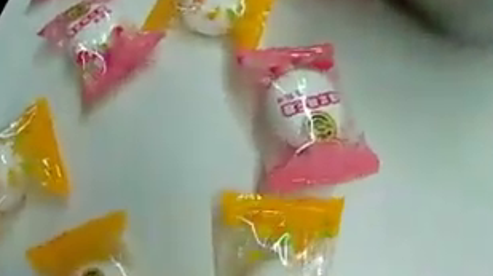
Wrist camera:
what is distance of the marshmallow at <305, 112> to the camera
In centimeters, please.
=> 13.8 cm
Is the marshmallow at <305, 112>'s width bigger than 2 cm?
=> yes
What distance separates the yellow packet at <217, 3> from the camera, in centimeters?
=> 16.0 cm
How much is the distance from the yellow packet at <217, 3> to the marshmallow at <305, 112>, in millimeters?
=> 74 mm
